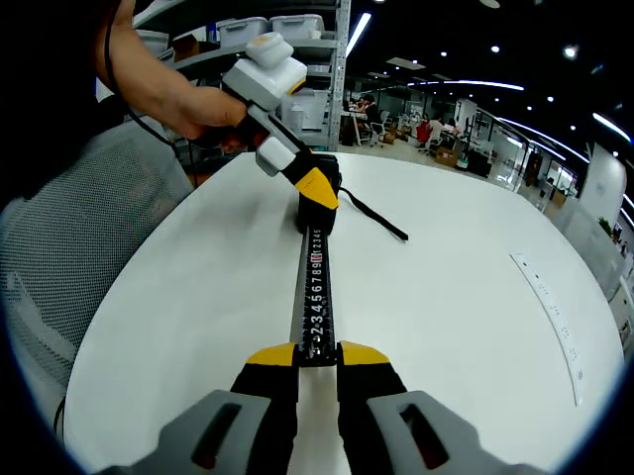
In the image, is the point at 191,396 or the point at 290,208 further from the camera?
the point at 290,208

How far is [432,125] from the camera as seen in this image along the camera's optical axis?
13.577ft

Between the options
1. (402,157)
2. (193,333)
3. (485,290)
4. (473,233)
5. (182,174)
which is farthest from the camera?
(402,157)

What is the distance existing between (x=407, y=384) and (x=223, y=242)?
0.800 ft

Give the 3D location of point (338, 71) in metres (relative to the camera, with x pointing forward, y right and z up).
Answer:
(0.761, 0.081, 0.838)

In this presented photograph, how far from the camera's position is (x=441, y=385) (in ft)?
0.388

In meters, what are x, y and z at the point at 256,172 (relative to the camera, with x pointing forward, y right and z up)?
(0.430, -0.145, 0.158)

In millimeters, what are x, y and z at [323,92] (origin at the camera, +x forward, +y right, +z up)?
(985, 10, 881)

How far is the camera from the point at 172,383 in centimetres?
10.3

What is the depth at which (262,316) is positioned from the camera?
166 millimetres

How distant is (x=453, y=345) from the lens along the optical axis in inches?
5.76

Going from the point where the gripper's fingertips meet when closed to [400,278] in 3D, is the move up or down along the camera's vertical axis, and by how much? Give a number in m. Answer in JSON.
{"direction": "up", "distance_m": 0.025}

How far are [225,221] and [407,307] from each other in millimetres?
255

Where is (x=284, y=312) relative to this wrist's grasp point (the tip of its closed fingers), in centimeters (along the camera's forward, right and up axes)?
(4.6, -3.6, 0.3)

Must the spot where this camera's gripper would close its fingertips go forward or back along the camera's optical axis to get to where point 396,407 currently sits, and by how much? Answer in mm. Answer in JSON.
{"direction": "back", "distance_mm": 77}

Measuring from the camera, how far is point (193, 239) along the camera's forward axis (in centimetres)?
23.8

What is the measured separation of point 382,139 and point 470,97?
345.1cm

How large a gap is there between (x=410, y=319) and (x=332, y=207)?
138mm

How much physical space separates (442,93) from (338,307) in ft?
23.217

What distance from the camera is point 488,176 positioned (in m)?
3.801

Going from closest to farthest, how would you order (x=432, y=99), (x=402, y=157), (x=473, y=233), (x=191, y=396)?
(x=191, y=396) → (x=473, y=233) → (x=402, y=157) → (x=432, y=99)

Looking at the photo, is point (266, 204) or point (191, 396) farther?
point (266, 204)

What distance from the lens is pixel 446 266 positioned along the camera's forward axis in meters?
0.230

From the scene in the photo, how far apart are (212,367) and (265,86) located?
24.4cm

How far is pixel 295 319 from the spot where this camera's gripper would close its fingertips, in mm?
48

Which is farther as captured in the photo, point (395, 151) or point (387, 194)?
point (395, 151)

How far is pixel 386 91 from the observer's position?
15.436 ft
